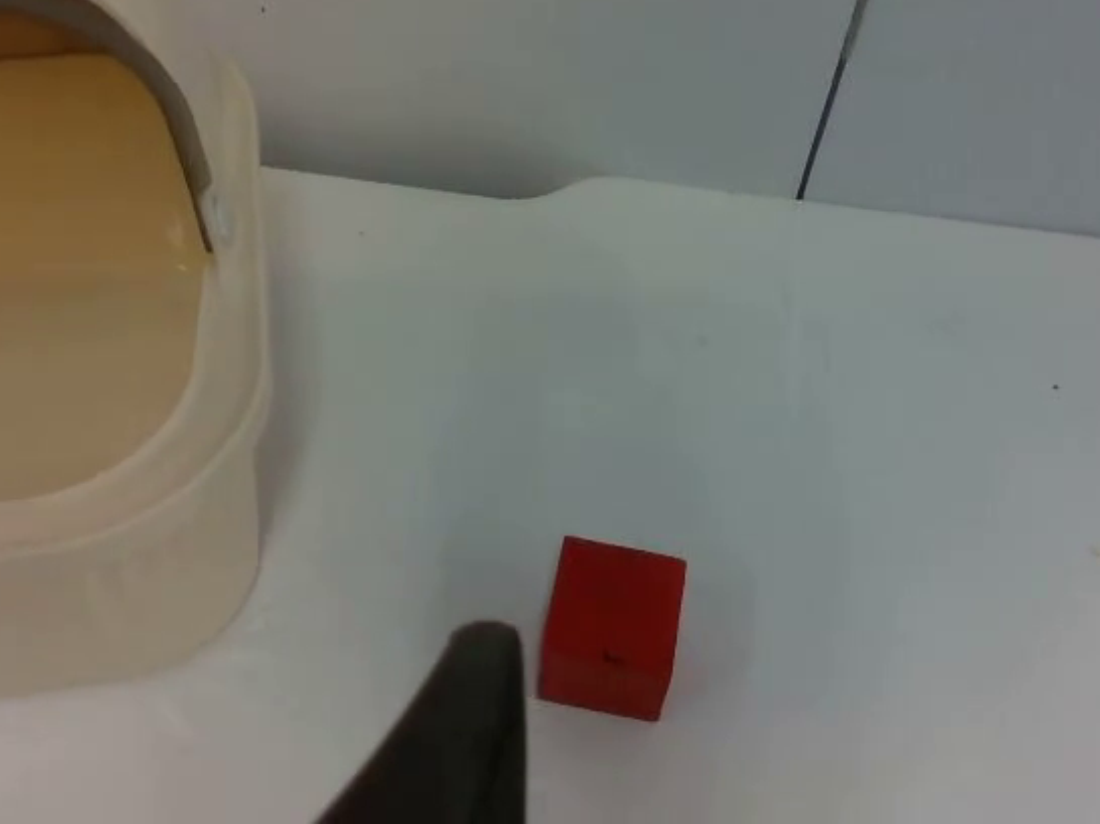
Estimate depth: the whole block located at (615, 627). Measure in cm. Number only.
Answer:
46.4
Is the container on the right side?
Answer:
No, it's on the left.
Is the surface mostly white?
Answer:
Yes, it's mostly white.
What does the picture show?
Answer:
A small red block sits on a white surface, with part of a pale, rounded container at the left and a dark, blurry gripper finger at the bottom.
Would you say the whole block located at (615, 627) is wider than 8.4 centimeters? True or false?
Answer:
false
